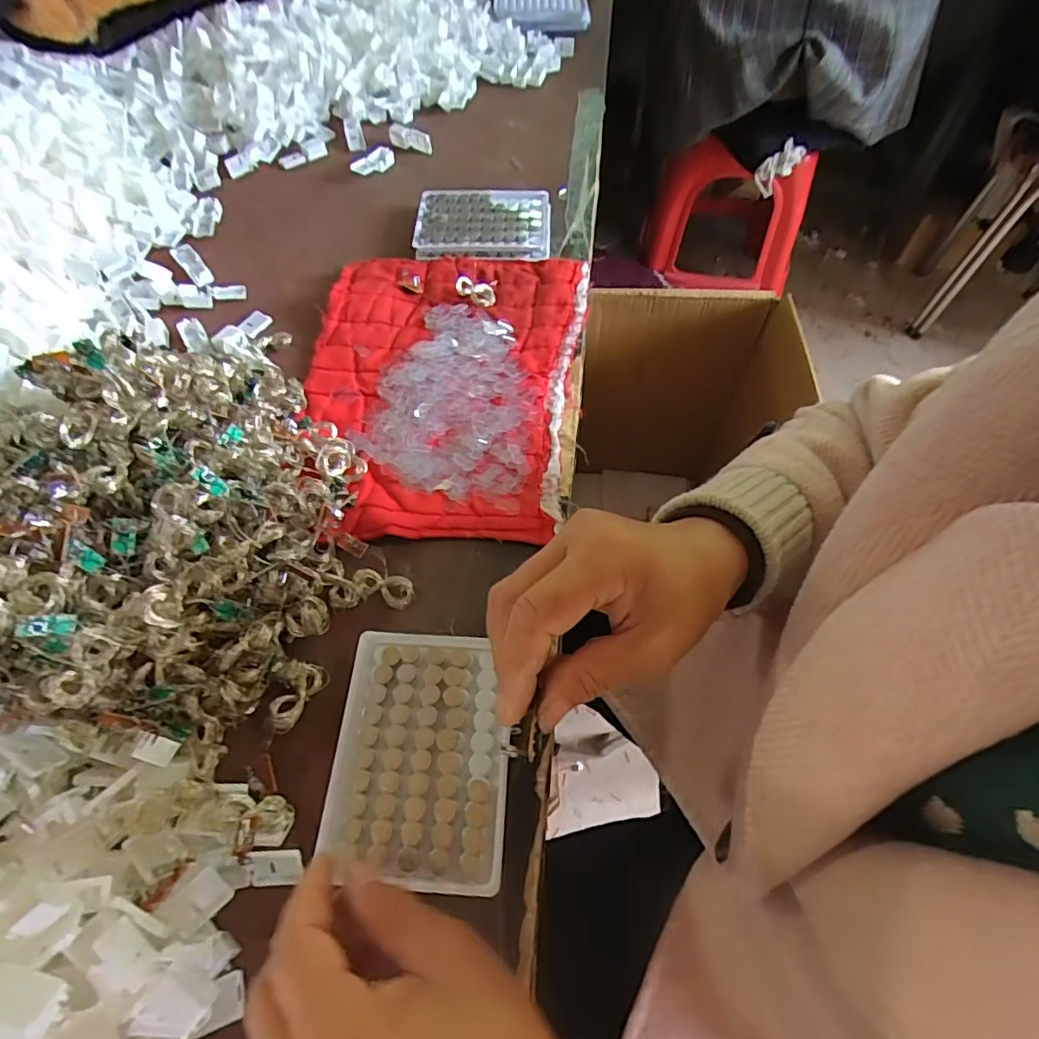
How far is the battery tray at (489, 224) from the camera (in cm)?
55.6
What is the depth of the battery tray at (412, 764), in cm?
31.2
